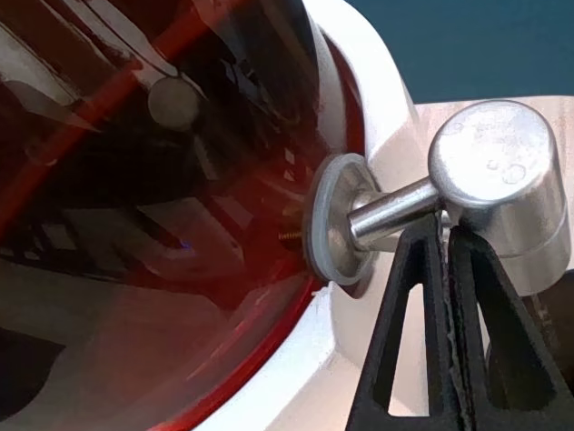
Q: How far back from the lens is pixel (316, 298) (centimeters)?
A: That's 15.2 cm.
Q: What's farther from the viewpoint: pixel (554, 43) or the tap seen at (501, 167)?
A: The more distant is pixel (554, 43).
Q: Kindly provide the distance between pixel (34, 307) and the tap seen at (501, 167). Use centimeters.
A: Around 9.3 cm.
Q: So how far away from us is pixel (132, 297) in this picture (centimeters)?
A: Looks like 13.1 cm.
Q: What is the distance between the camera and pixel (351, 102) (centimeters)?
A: Roughly 18.4 cm.
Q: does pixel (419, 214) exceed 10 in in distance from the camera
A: no
